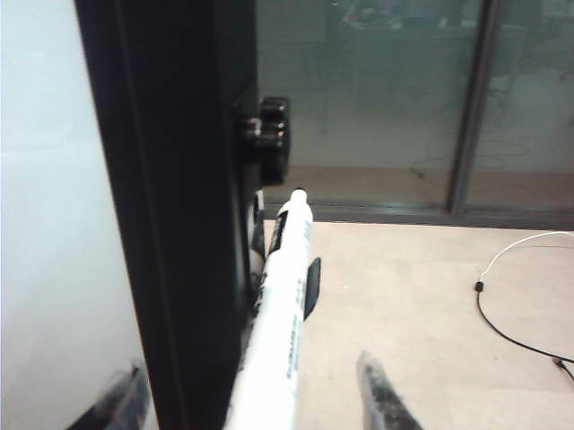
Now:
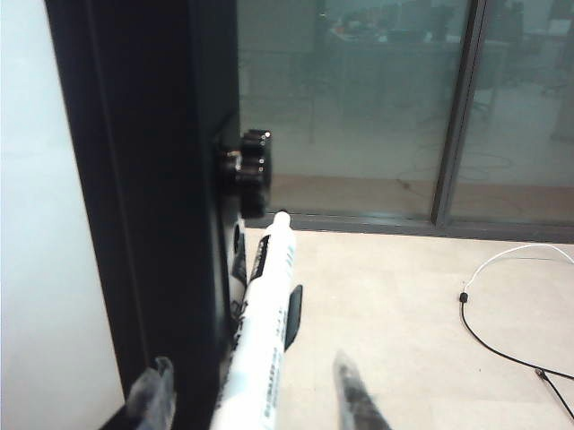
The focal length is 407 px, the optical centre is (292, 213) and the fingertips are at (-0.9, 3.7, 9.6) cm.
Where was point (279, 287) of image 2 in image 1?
[297, 258]
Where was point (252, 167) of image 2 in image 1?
[272, 132]
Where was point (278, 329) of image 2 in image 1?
[297, 298]
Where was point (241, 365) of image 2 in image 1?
[262, 331]
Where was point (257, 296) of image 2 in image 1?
[276, 267]
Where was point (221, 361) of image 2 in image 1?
[242, 330]
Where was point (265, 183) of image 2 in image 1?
[285, 149]
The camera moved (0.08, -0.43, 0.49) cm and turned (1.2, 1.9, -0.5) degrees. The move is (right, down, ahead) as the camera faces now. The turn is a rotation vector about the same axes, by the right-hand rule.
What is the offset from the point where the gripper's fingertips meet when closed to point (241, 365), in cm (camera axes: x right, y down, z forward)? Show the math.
Match in image 1: (262, 331)
Lens distortion: small
Without the rotation = (262, 331) rotated by (-1.2, -1.9, 0.5) degrees = (247, 340)
Shift in y = 340 − 365 = -25 px
Pixels from centre = 340 − 213 = 127 px
Depth = (focal length × move down − pixels from centre × move ahead) / shift = (407 × (-0.43) − 127 × 0.49) / (-25) = (-175.01 − 62.23) / (-25) = -237.24 / (-25) = 9.5 cm
Right of the camera = (x − centre x) × depth / focal length = (241 − 292) × 9.5 / 407 = -1.2 cm
Down from the camera = (y − centre y) × depth / focal length = (365 − 213) × 9.5 / 407 = 3.5 cm
Offset = (right, down, depth) − fingertips = (-1.2, 3.5, 9.5) − (-0.9, 3.7, 9.6) = (-0.3, -0.2, -0.1) cm
Between the fingers? yes
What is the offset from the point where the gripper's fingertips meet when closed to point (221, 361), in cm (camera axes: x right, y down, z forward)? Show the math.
Match in image 1: (242, 330)
Lens distortion: small
Without the rotation = (242, 330) rotated by (-1.2, -1.9, 0.5) degrees = (227, 339)
Shift in y = 339 − 361 = -22 px
Pixels from centre = 339 − 213 = 126 px
Depth = (focal length × move down − pixels from centre × move ahead) / shift = (407 × (-0.43) − 126 × 0.49) / (-22) = (-175.01 − 61.74) / (-22) = -236.75 / (-22) = 10.8 cm
Right of the camera = (x − centre x) × depth / focal length = (221 − 292) × 10.8 / 407 = -1.9 cm
Down from the camera = (y − centre y) × depth / focal length = (361 − 213) × 10.8 / 407 = 3.9 cm
Offset = (right, down, depth) − fingertips = (-1.9, 3.9, 10.8) − (-0.9, 3.7, 9.6) = (-1.0, 0.2, 1.2) cm
Between the fingers? maybe
